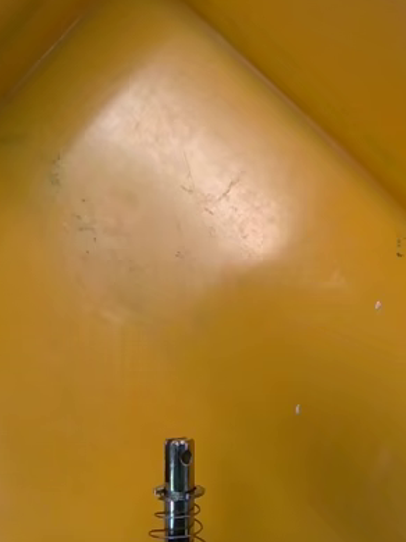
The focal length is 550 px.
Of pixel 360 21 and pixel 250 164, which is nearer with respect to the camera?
pixel 360 21

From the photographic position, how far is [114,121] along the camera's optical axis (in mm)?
158

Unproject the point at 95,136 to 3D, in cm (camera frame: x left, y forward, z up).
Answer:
(3.1, 15.8, 3.8)

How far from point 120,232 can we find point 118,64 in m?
0.05

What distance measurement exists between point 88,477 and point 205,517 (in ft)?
0.11

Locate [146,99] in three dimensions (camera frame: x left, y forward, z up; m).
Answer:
(0.016, 0.158, 0.048)

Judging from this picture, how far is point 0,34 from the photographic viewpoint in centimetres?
14.2

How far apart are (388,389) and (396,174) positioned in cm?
5.6

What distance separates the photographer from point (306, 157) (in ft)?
0.50

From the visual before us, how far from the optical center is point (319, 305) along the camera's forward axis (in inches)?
5.86

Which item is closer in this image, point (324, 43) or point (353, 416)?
point (324, 43)

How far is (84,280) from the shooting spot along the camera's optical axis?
0.15m

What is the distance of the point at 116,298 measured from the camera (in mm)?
153

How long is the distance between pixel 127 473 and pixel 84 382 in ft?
0.09

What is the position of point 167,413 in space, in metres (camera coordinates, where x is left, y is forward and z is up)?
(0.010, 0.148, -0.039)

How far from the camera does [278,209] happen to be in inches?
5.99

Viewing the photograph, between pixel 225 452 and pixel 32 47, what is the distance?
0.407 ft

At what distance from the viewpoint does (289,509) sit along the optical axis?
0.471 ft

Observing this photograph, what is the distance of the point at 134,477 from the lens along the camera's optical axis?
14.7cm

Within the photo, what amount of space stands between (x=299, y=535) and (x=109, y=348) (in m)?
0.07

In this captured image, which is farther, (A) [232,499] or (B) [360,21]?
(A) [232,499]
